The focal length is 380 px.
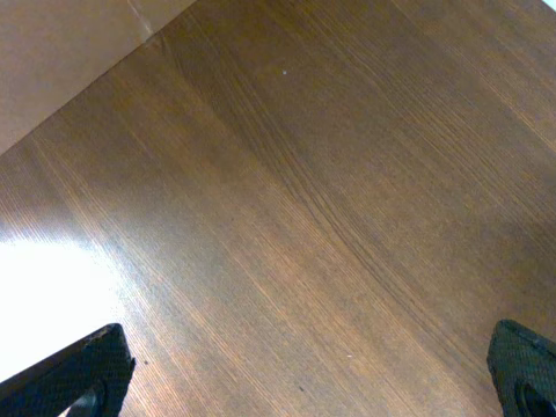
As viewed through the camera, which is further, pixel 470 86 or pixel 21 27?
pixel 470 86

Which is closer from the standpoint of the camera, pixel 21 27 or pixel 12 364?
pixel 21 27

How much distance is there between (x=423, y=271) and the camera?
1.384 feet

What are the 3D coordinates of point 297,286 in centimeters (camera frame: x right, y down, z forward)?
(2.3, 9.1, 43.9)

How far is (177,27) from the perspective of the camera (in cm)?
53.1

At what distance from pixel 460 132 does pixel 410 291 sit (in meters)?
0.206

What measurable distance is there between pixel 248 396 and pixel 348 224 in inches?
8.88

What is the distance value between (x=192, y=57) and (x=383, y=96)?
26.1 centimetres

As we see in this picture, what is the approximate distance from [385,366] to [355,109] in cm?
31.0

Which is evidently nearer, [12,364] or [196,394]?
[196,394]

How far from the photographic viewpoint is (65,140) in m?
0.518

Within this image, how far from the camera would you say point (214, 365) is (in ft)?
1.427

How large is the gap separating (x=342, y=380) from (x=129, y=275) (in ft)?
0.916

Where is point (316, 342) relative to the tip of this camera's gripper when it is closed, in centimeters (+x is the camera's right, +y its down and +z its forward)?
(3.6, 11.8, 32.9)

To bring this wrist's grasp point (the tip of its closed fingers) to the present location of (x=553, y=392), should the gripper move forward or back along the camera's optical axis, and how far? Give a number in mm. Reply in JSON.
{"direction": "back", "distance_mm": 28}

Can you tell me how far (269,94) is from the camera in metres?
0.492

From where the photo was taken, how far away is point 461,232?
1.393ft

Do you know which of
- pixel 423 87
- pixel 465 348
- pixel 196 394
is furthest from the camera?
pixel 423 87

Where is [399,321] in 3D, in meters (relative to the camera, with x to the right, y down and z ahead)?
(0.138, 0.128, 0.415)

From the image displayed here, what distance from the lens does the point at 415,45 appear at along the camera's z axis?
479mm

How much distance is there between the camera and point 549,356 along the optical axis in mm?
69

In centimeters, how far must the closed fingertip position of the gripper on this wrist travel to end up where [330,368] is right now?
35.6

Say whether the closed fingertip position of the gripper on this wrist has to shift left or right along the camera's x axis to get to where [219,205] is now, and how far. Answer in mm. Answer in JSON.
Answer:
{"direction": "left", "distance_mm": 79}

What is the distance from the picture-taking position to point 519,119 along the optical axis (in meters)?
0.441

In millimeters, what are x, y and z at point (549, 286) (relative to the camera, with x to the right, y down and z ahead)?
(311, 90, 399)

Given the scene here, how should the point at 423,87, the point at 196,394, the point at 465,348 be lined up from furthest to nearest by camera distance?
1. the point at 423,87
2. the point at 196,394
3. the point at 465,348

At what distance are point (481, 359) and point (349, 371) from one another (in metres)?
0.147
